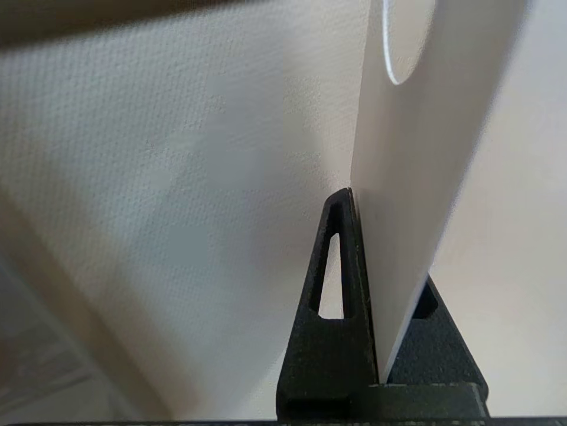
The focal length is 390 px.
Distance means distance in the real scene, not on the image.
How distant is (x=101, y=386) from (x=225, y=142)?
0.352 ft

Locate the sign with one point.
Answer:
(415, 147)

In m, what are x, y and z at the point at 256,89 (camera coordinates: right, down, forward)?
(-0.009, -0.043, 0.136)

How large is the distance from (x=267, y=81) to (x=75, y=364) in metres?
0.124

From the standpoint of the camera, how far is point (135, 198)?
0.132 metres

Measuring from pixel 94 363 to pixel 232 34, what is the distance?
0.423 ft

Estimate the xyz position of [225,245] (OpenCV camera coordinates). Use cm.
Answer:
(-2.3, 1.3, 15.9)

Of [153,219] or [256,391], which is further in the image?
[256,391]

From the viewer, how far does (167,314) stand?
0.522ft

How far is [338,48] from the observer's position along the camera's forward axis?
5.69 inches

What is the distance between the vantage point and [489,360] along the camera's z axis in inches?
15.07

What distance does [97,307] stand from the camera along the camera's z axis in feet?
0.466

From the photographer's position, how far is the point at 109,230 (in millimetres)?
133

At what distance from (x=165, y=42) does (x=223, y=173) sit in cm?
4.7

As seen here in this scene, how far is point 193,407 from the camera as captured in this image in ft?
0.627

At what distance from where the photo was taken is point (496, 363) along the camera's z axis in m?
0.394

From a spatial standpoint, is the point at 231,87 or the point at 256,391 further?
the point at 256,391

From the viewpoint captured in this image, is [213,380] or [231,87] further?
[213,380]
